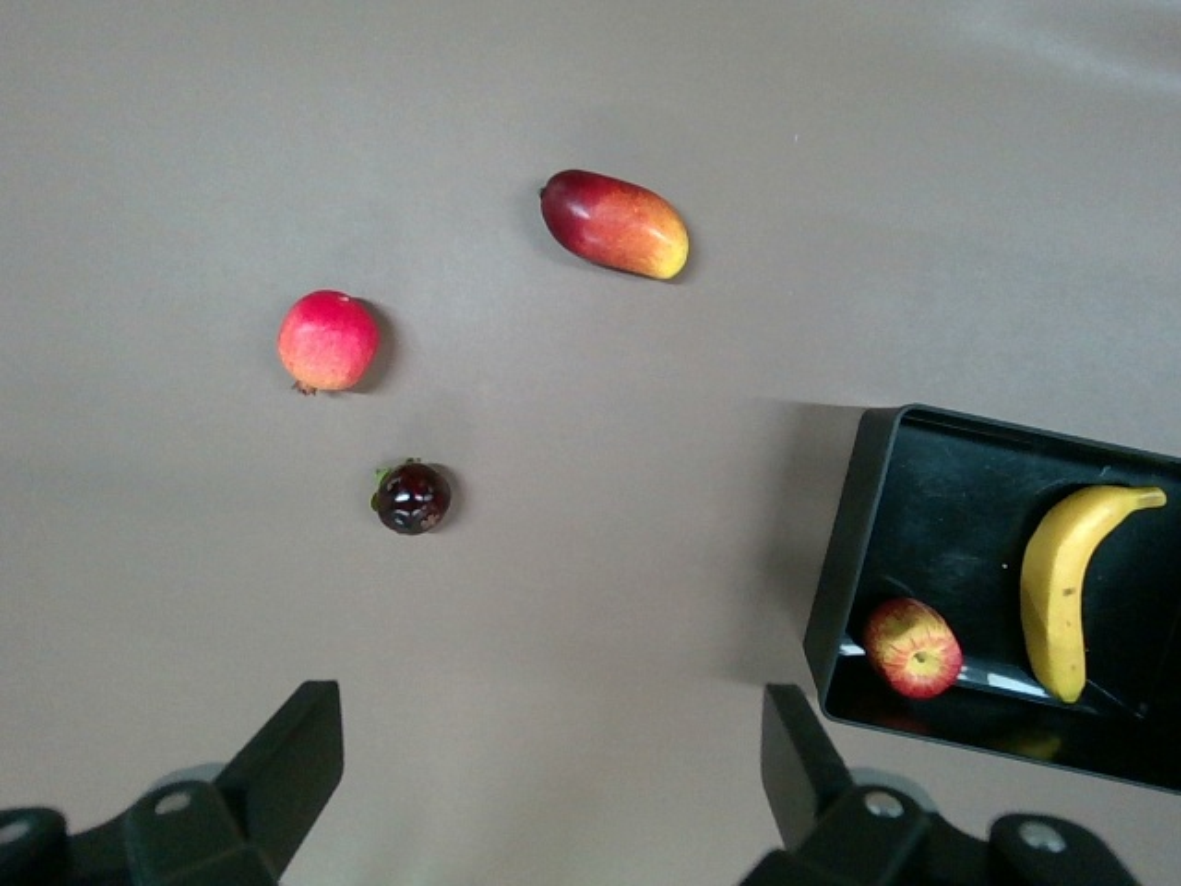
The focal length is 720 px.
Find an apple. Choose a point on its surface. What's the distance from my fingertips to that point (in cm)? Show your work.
Where the fingertips would meet: at (551, 721), depth: about 16.4 cm
Apple: at (914, 646), depth: about 55.0 cm
Ahead = object depth - fingertip depth = 55.0 - 16.4 = 38.6 cm
Right of the fingertips: about 25.6 cm
Down from the fingertips: about 8.9 cm
Total distance = sqrt(ahead^2 + right^2 + down^2) = sqrt(38.6^2 + 25.6^2 + 8.9^2) = 47.2 cm
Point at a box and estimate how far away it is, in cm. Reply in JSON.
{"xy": [866, 536], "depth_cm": 51.7}
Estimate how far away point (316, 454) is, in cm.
62.8
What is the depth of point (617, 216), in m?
0.53
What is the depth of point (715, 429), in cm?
60.6
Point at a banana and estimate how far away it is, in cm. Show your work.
Position in the image: (1071, 587)
Opposite edges: (1032, 668), (1112, 486)
Apparent span = sqrt((1112 - 1032)^2 + (668 - 486)^2) = 199 px
Physical span: about 16.3 cm
Distance from the camera = focal length * physical span / apparent span = 720 * 16.3 / 199 = 59.0 cm
